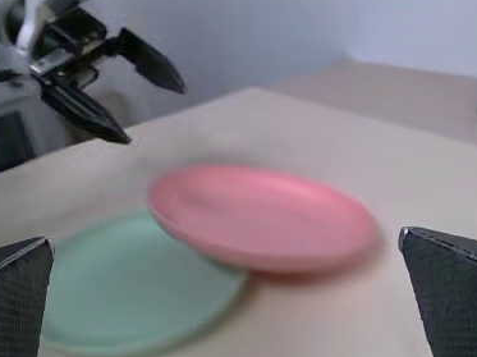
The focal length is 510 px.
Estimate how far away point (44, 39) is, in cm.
37.3
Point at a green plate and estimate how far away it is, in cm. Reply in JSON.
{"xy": [113, 309], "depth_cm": 39.4}
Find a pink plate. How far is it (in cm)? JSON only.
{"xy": [209, 202], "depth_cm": 49.1}
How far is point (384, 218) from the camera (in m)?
0.442
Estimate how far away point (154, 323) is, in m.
0.371
